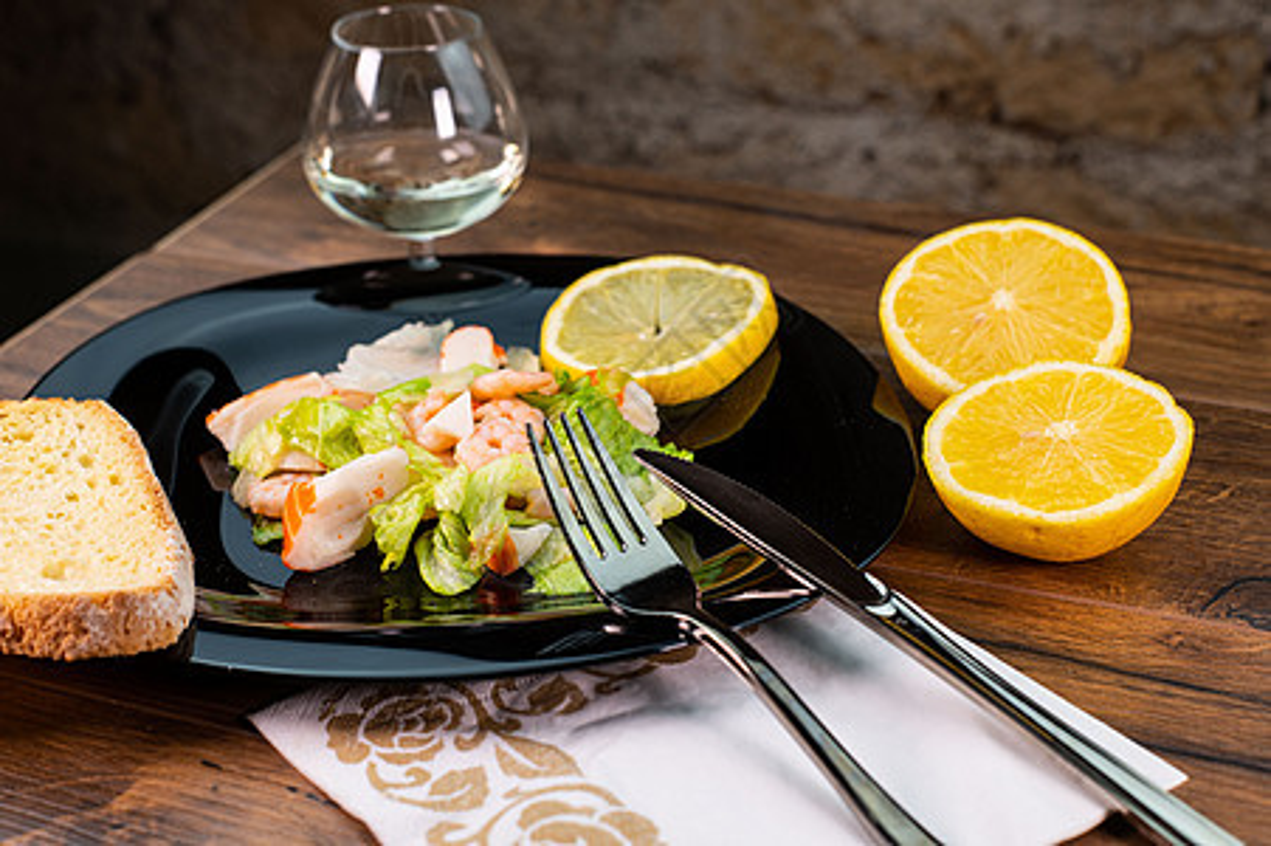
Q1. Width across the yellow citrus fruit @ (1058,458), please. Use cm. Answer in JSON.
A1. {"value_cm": 7.2}

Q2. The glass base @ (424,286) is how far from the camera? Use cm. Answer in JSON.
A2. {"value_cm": 72.5}

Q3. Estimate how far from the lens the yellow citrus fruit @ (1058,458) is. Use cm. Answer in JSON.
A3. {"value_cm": 57.5}

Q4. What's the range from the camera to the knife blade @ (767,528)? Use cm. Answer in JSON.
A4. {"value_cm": 55.1}

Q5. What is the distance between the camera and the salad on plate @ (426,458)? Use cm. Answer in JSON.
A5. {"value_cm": 58.2}

